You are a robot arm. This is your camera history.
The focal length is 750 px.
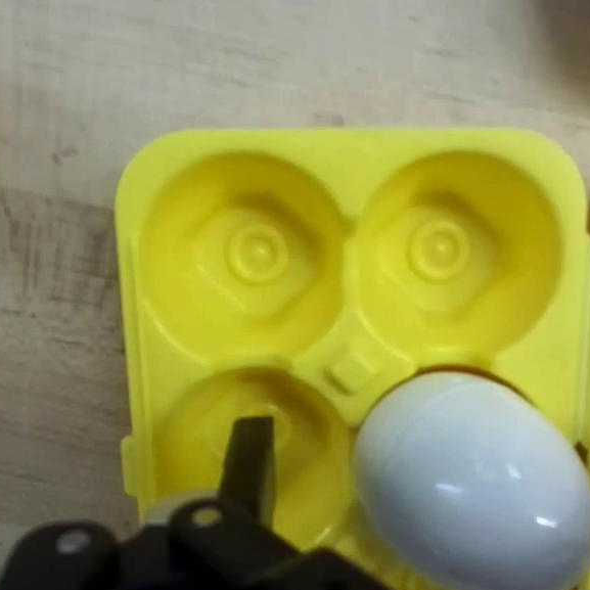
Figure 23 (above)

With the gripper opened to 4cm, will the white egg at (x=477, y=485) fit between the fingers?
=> no
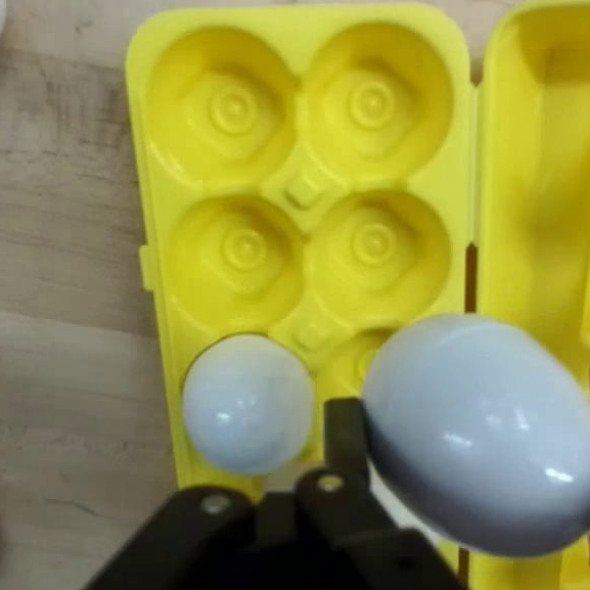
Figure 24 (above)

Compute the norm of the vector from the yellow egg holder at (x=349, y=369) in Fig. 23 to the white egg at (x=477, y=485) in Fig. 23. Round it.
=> roughly 4cm
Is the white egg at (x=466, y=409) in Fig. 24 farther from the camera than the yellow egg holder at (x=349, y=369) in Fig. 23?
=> no
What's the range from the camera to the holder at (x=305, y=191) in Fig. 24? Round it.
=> roughly 23cm
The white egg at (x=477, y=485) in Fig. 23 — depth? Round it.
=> roughly 15cm
